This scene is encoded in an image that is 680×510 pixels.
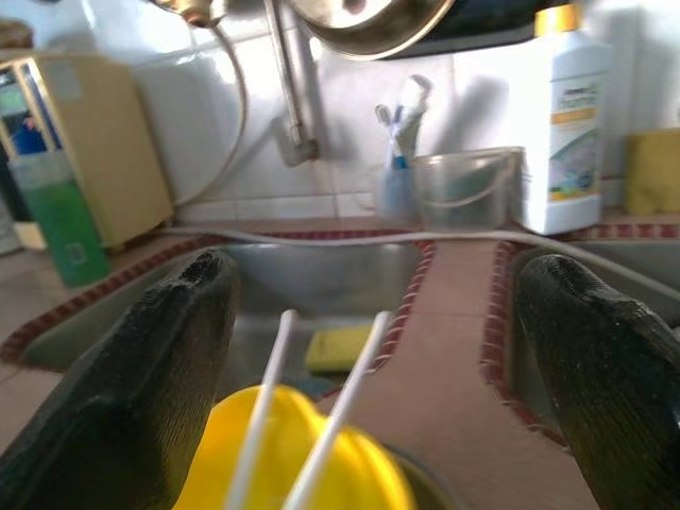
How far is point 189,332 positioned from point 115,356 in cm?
1.3

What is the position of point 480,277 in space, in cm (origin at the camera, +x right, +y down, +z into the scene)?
(13.5, 2.6, 40.8)

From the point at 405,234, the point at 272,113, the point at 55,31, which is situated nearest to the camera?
the point at 405,234

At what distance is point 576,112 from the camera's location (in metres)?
0.427

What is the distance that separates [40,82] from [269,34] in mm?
308

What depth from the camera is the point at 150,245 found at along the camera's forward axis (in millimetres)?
680

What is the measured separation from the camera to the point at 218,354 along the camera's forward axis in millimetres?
87

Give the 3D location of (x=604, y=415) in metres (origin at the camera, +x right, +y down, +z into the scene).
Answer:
(0.043, 0.027, 0.069)

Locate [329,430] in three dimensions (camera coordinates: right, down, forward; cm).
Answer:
(-0.4, 6.9, 16.4)

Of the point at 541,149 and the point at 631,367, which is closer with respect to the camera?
the point at 631,367

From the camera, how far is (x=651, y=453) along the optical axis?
5.9 centimetres

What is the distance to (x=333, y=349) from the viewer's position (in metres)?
0.571

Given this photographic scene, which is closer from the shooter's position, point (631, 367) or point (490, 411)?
point (631, 367)

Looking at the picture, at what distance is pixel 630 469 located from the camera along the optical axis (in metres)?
0.064

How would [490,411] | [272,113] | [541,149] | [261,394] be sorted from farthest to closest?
1. [272,113]
2. [541,149]
3. [490,411]
4. [261,394]

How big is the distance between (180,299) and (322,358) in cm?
50.6

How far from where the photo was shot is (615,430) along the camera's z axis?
0.066 metres

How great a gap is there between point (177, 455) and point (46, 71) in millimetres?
662

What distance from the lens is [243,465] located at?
17.0 cm

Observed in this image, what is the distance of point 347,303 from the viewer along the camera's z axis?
2.029 feet

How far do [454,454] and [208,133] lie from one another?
0.629 meters

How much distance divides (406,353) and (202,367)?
258 millimetres

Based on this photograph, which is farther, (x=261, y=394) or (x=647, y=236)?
(x=647, y=236)
